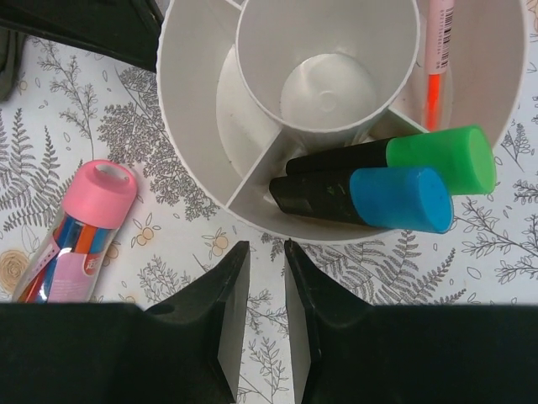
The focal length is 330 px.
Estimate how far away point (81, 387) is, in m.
0.03
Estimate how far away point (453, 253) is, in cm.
21.8
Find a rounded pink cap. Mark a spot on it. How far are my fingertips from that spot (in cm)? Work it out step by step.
Where the fingertips would meet: pixel (266, 248), depth ≈ 14.9 cm
Rounded pink cap: pixel (99, 197), depth ≈ 23.0 cm
Forward = object depth - fingertip depth = 23.0 - 14.9 = 8.1 cm
Right of the fingertips ≈ -11.7 cm
Down from the fingertips ≈ -2.5 cm
Distance = √(forward² + right² + down²) = √(8.1² + (-11.7)² + (-2.5)²) = 14.4 cm
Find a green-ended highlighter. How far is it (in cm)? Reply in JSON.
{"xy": [458, 153], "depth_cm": 9.8}
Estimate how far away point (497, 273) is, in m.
0.21
